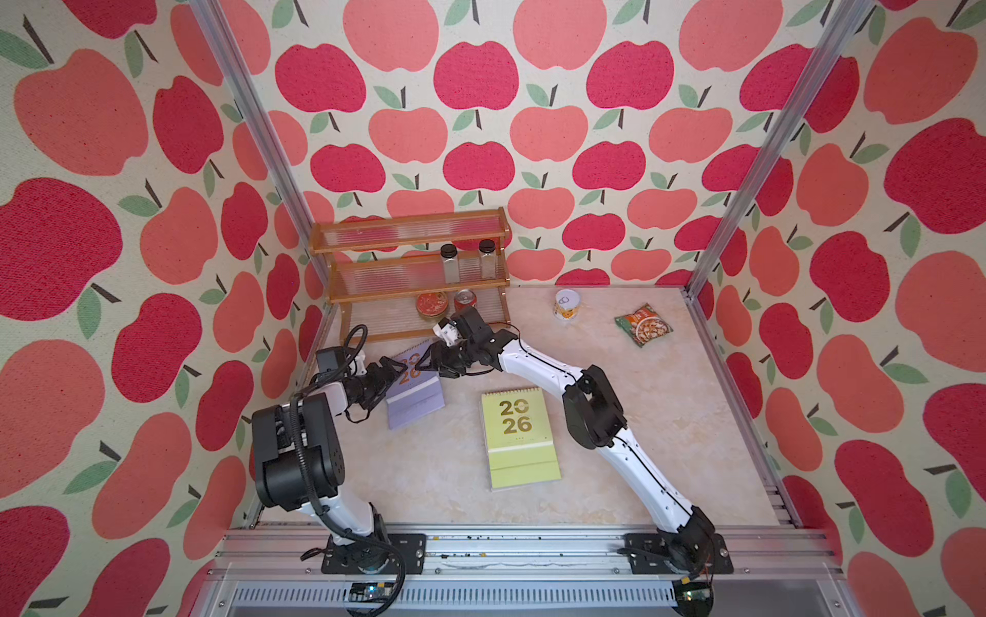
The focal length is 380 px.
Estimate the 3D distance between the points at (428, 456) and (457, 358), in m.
0.24
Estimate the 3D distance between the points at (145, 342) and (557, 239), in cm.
96.8
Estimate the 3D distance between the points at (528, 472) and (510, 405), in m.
0.15
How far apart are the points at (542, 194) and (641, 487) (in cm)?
74.3
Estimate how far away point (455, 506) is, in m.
0.81
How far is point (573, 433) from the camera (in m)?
0.68
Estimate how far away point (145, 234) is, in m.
0.58
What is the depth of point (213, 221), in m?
0.74
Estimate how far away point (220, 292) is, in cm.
75.1
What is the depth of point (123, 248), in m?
0.55
